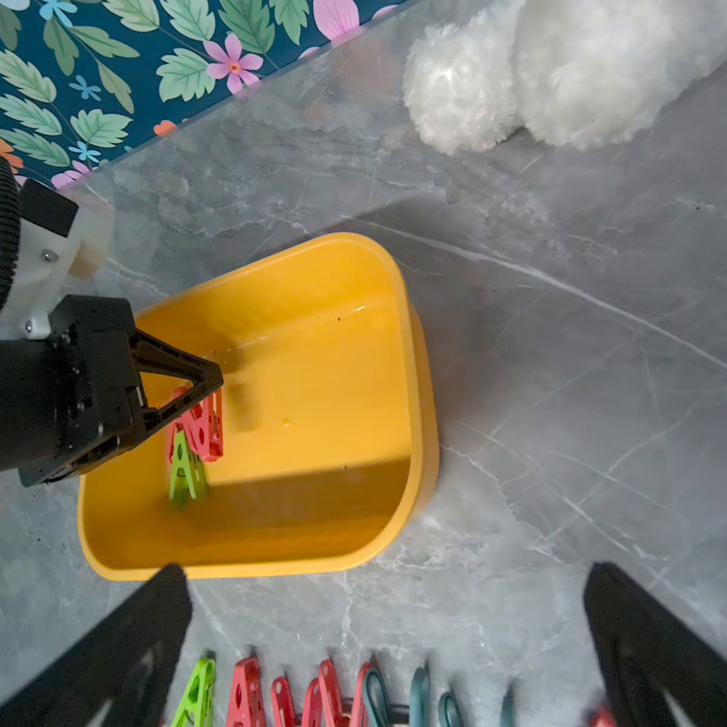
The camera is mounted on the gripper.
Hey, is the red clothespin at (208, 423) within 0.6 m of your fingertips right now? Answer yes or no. Yes
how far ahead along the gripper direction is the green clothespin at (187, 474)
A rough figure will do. Roughly 0.17 m
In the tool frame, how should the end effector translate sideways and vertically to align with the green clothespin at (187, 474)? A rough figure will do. Left 0.14 m; down 0.12 m
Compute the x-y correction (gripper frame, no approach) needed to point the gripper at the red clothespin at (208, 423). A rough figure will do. Left 0.13 m; down 0.09 m
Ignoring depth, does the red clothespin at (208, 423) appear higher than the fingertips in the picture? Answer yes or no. Yes
